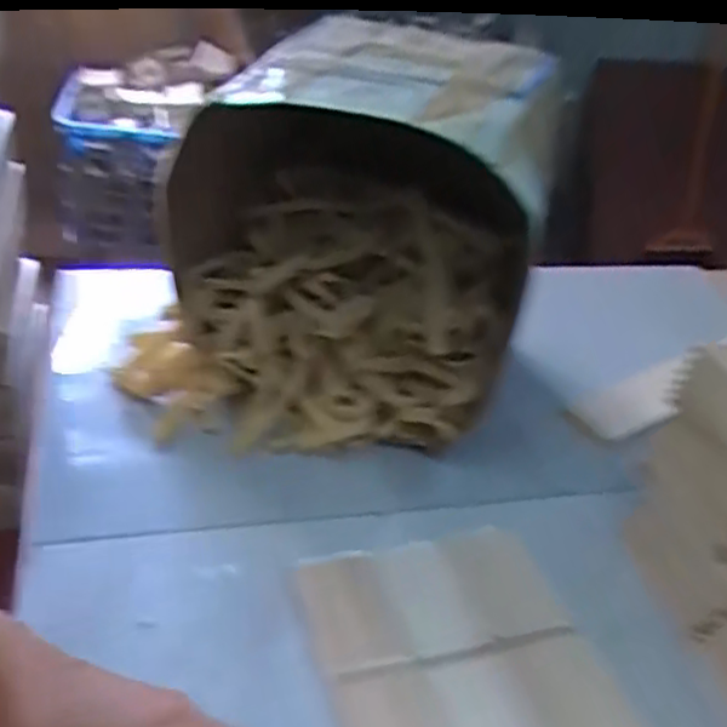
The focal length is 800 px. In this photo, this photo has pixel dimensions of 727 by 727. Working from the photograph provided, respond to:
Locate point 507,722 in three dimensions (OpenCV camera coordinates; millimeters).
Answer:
(84, 211, 471)

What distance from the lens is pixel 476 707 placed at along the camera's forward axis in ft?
1.567

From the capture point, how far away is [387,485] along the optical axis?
63.0cm

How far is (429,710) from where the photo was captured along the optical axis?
1.545 ft

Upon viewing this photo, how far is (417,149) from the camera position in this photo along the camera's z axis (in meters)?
0.677

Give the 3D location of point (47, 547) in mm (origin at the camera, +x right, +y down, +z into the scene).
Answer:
(-216, 125, 547)

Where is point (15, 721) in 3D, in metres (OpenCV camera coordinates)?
(-0.147, 0.151, 0.338)

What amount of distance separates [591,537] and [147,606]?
1.084 feet

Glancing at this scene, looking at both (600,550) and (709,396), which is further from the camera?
(600,550)

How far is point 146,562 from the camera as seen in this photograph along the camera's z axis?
53.7cm

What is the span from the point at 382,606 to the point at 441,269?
31.5 centimetres

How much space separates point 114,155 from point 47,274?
85.0 cm

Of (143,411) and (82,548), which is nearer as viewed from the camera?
(82,548)

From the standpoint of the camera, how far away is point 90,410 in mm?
687

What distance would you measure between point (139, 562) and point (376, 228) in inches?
13.63

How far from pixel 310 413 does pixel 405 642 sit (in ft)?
0.712

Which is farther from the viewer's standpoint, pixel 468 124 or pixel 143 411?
pixel 143 411

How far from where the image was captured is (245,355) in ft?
2.197

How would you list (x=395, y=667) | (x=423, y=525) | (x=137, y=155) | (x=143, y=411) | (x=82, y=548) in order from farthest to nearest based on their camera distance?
(x=137, y=155) > (x=143, y=411) > (x=423, y=525) > (x=82, y=548) > (x=395, y=667)

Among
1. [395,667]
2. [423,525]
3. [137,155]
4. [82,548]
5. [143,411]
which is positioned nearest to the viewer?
[395,667]

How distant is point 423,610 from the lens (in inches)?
20.74

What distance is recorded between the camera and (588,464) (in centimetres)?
69.0

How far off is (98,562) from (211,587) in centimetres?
8.0
